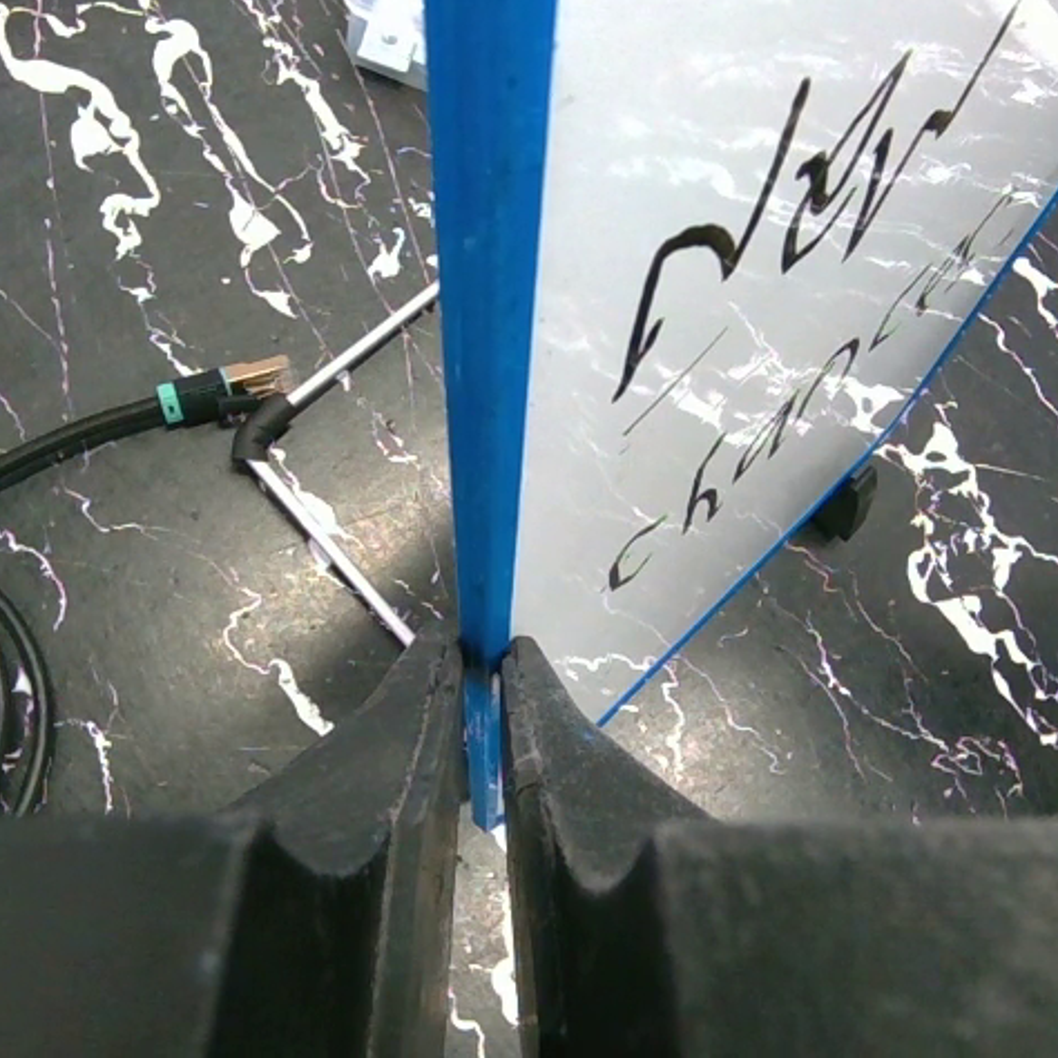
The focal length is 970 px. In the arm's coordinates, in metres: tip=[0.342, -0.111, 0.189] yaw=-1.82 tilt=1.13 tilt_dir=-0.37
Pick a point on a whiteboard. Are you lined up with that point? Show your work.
Whiteboard: at (815, 143)
Where the gripper would land, going straight down: (478, 646)
Gap right in the picture ~ 0.018 m
Gap up in the picture ~ 0.044 m
Picture right, in the arm's axes = (cos(yaw), sin(yaw)) = (cos(-1.82), sin(-1.82)) = (-0.247, -0.969)
Picture up, in the arm's axes = (-sin(yaw), cos(yaw)) = (0.969, -0.247)
Move = gap right * picture right + gap up * picture up = 0.018 * (-0.247, -0.969) + 0.044 * (0.969, -0.247) = (0.038, -0.028) m
Goal = tip + move = (0.342, -0.111) + (0.038, -0.028) = (0.380, -0.139) m
Length of the move = sqrt(0.038**2 + (-0.028)**2) = 0.047 m
Lined up (within 0.02 m)? 0.047 >= 0.02, so no
